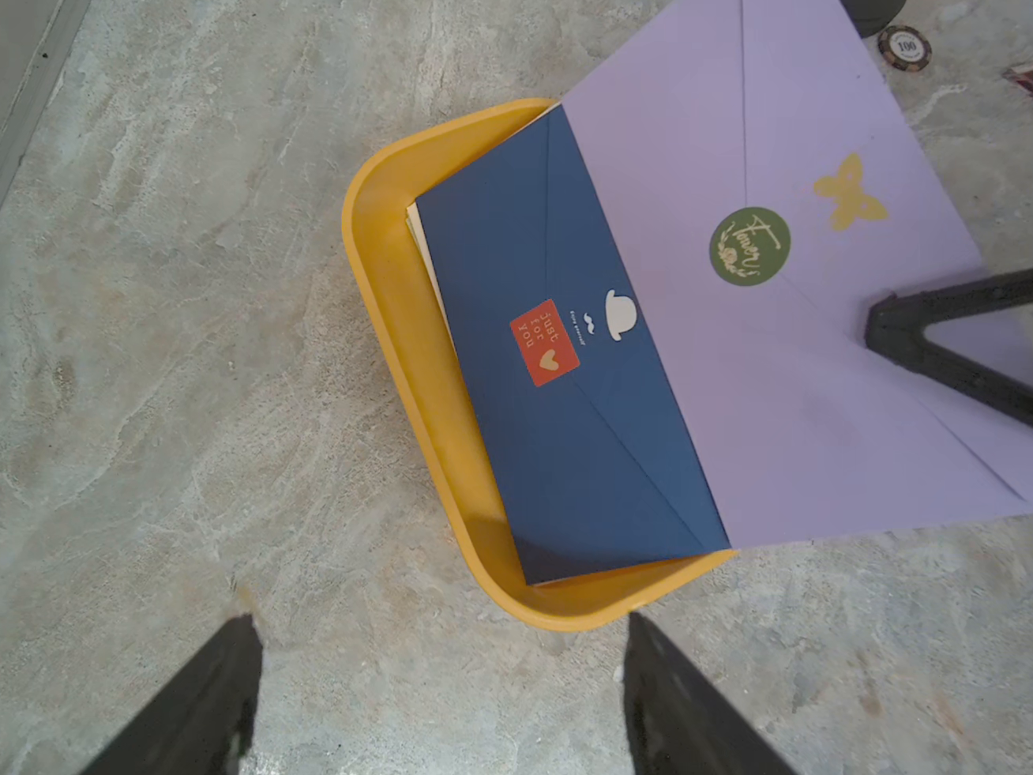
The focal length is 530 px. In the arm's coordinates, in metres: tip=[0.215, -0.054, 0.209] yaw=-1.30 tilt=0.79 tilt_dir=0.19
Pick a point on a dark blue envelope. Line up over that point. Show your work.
Dark blue envelope: at (552, 414)
Where the gripper would land: (415, 556)
Offset right in the image: about 0.073 m
Offset up in the image: about 0.068 m
Image right, in the arm's axes = (cos(yaw), sin(yaw)) = (cos(-1.30), sin(-1.30)) = (0.267, -0.964)
Image up, in the arm's axes = (-sin(yaw), cos(yaw)) = (0.964, 0.267)
Move = offset right * image right + offset up * image up = 0.073 * (0.267, -0.964) + 0.068 * (0.964, 0.267) = (0.085, -0.052) m
Goal = tip + move = (0.215, -0.054) + (0.085, -0.052) = (0.300, -0.106) m
Length of the move = sqrt(0.085^2 + (-0.052)^2) = 0.100 m
Lined up to begin with (within 0.02 m)? 0.100 >= 0.02, so no
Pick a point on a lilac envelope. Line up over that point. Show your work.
Lilac envelope: at (773, 232)
Where the gripper would land: (415, 556)
Offset right in the image: about 0.145 m
Offset up in the image: about 0.124 m
Image right, in the arm's axes = (cos(yaw), sin(yaw)) = (cos(-1.30), sin(-1.30)) = (0.267, -0.964)
Image up, in the arm's axes = (-sin(yaw), cos(yaw)) = (0.964, 0.267)
Move = offset right * image right + offset up * image up = 0.145 * (0.267, -0.964) + 0.124 * (0.964, 0.267) = (0.158, -0.107) m
Goal = tip + move = (0.215, -0.054) + (0.158, -0.107) = (0.373, -0.161) m
Length of the move = sqrt(0.158^2 + (-0.107)^2) = 0.191 m
Lined up to begin with (within 0.02 m)? 0.191 >= 0.02, so no
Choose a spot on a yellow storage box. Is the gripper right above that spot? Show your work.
Yellow storage box: at (402, 366)
Where the gripper would land: (415, 556)
Offset right in the image: about -0.009 m
Offset up in the image: about 0.088 m
Image right, in the arm's axes = (cos(yaw), sin(yaw)) = (cos(-1.30), sin(-1.30)) = (0.267, -0.964)
Image up, in the arm's axes = (-sin(yaw), cos(yaw)) = (0.964, 0.267)
Move = offset right * image right + offset up * image up = -0.009 * (0.267, -0.964) + 0.088 * (0.964, 0.267) = (0.082, 0.032) m
Goal = tip + move = (0.215, -0.054) + (0.082, 0.032) = (0.297, -0.022) m
Length of the move = sqrt(0.082^2 + 0.032^2) = 0.088 m
Lined up (within 0.02 m)? 0.088 >= 0.02, so no
